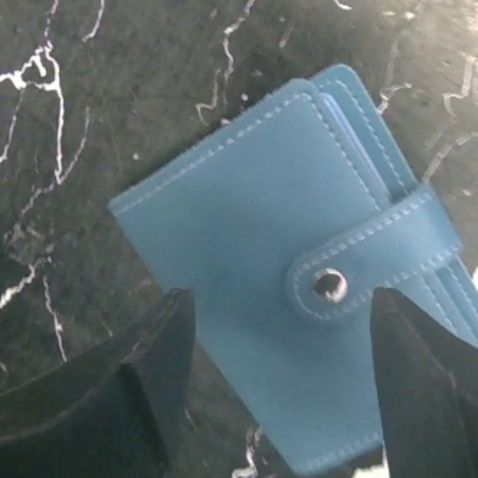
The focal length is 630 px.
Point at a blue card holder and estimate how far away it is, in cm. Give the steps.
Location: (287, 221)
Edge pixels: (204, 350), (436, 194)
Span in pixels = √((436 - 204)² + (350 - 194)²) = 280 px
Physical span ≈ 8.3 cm
Depth = focal length × physical span / span in pixels = 630 × 8.3 / 280 = 18.7 cm
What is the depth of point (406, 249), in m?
0.172
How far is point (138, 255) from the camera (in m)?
0.198
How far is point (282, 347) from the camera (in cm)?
18.7
